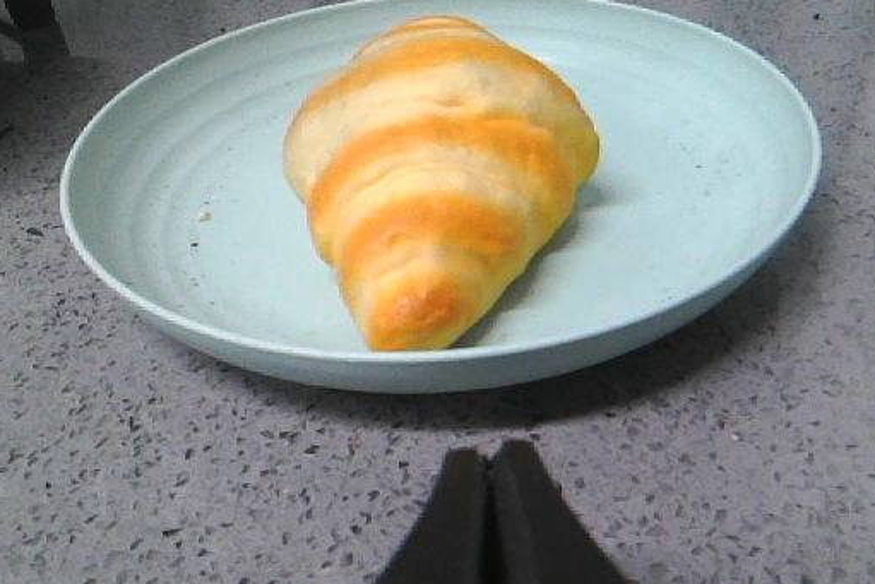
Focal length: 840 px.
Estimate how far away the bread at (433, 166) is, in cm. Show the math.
True size ~ 7.3 cm
Edges: (334, 266), (538, 62)
Apparent size = sqrt((538 - 334)**2 + (266 - 62)**2) = 288 px
Distance = focal length * true size / apparent size = 840 * 7.3 / 288 = 21.3 cm
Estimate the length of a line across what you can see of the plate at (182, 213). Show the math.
True size ~ 18.3 cm
Edges: (62, 207), (817, 177)
Apparent size = sqrt((817 - 62)**2 + (207 - 177)**2) = 756 px
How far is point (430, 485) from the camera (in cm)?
17.0
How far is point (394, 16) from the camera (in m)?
0.314
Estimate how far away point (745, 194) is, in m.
0.234
